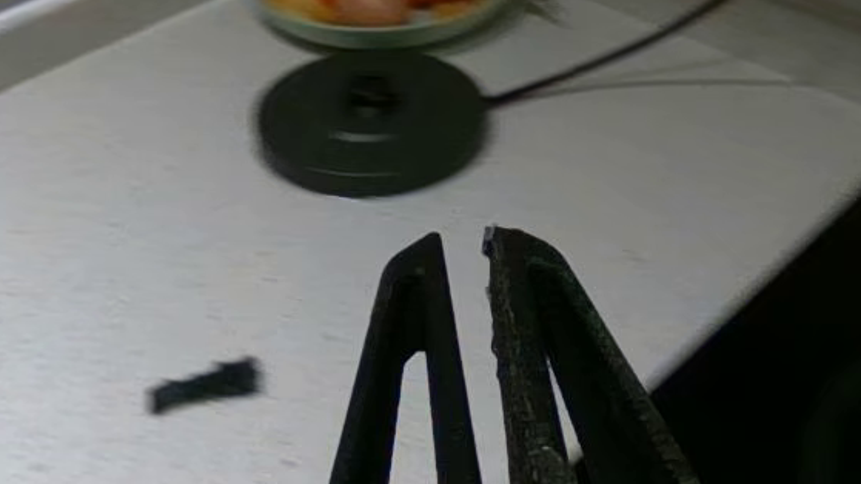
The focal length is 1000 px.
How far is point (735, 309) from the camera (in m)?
0.474
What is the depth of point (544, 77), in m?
0.644
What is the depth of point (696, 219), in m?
0.527
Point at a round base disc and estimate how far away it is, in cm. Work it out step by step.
Location: (376, 114)
Opposite edges: (257, 124), (485, 124)
Size in the image = 485 - 257 = 228 px
Physical size ≈ 13.6 cm
Distance from the camera = focal length · physical size / size in the image = 1000 · 13.6 / 228 = 59.6 cm
